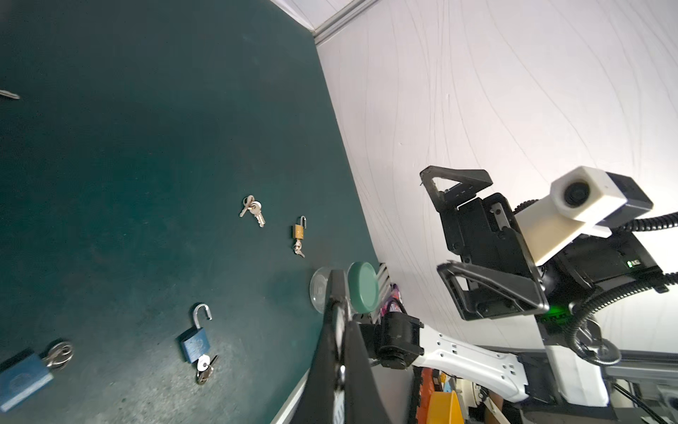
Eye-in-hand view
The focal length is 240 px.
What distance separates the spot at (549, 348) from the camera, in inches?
13.7 in
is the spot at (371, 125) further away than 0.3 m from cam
yes
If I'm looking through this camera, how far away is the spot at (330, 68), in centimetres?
77.6 cm
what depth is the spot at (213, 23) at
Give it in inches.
15.8 in
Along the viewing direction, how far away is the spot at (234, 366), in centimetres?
30.5 cm
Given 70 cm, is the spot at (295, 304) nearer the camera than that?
yes
